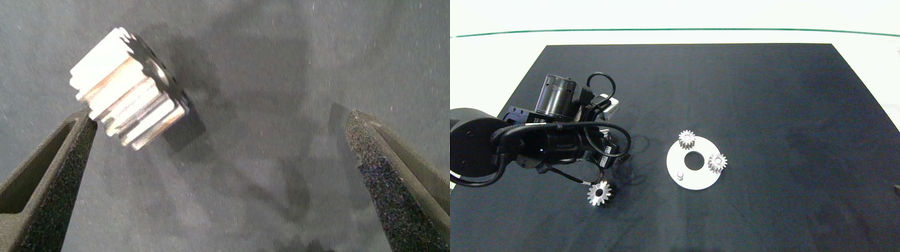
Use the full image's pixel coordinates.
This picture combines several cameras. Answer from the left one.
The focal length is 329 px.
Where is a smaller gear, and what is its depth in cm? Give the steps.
Position in the image: (131, 89)
Edges: (93, 47), (159, 133)
Apparent size = sqrt((159 - 93)^2 + (133 - 47)^2) = 108 px
Actual size: about 3.9 cm
Distance = focal length * actual size / apparent size = 329 * 3.9 / 108 = 11.9 cm
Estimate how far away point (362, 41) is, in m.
0.14
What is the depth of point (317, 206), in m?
0.16
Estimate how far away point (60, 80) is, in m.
0.15
